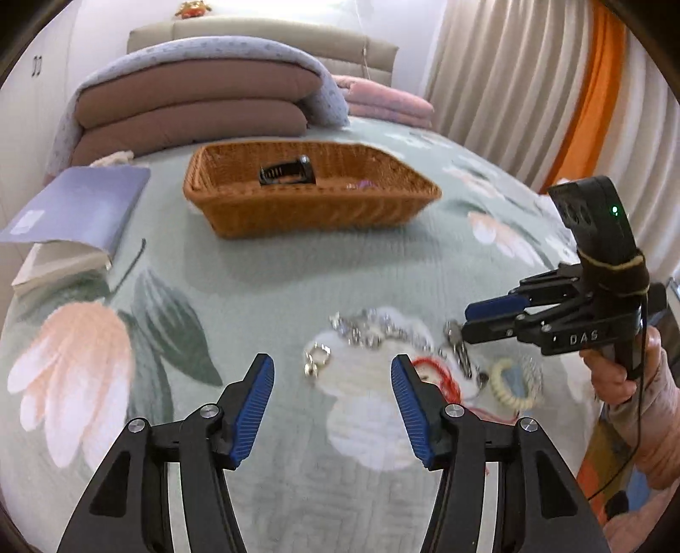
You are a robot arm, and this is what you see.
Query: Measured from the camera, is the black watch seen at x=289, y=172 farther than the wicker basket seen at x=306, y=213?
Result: yes
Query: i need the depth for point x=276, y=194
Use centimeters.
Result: 20.1
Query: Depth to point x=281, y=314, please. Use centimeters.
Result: 19.8
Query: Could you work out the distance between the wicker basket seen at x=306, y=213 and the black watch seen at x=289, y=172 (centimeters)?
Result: 9.8
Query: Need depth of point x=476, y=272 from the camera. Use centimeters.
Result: 29.1
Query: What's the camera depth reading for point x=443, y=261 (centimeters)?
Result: 29.1
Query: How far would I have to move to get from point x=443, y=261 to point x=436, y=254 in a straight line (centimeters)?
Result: 1.2
